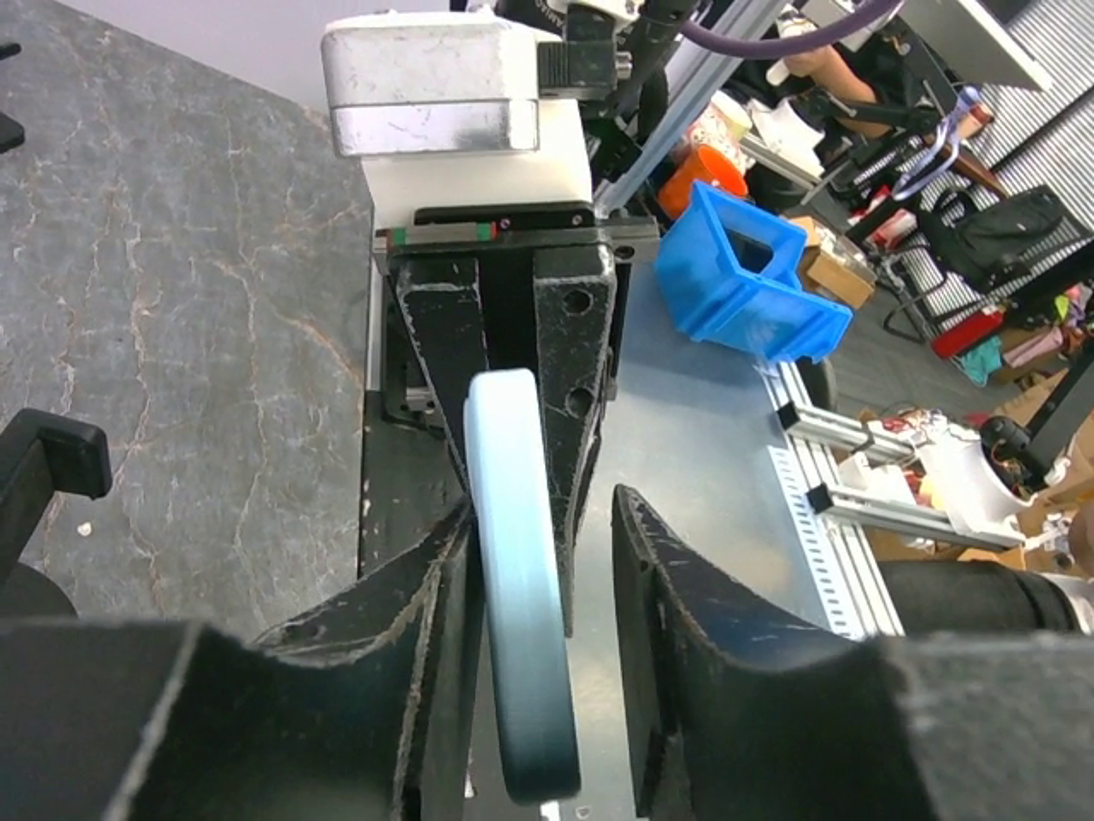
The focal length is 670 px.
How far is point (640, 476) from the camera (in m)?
0.622
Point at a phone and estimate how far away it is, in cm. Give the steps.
Position in the image: (517, 584)
Edge pixels: (486, 590), (557, 581)
Size in the image = sqrt((557 - 486)**2 + (590 - 581)**2) = 72 px
True size ~ 1.2 cm
Depth = focal length * true size / size in the image = 670 * 1.2 / 72 = 11.2 cm
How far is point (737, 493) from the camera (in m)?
0.687
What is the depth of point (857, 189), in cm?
406.9
